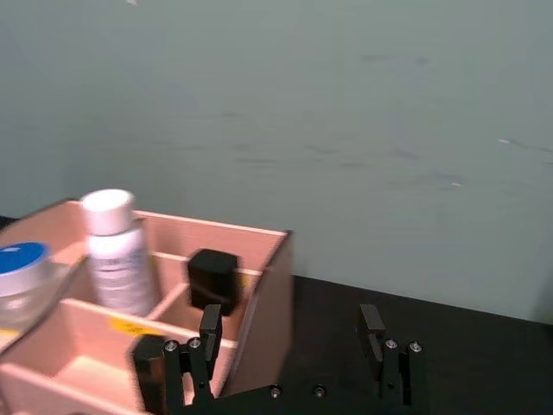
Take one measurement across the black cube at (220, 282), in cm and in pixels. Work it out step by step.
Actual size ≈ 3.9 cm
Endpoints: (188, 282), (240, 282)
Size in the image = 240 - 188 = 52 px
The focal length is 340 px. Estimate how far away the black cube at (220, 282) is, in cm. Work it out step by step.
Distance = focal length × actual size / size in the image = 340 × 3.9 / 52 = 25.5 cm
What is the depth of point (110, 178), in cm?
55.6
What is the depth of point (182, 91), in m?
0.451
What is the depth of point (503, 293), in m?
0.411
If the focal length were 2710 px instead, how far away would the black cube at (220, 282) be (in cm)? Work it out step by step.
Distance = focal length × actual size / size in the image = 2710 × 3.9 / 52 = 203.2 cm
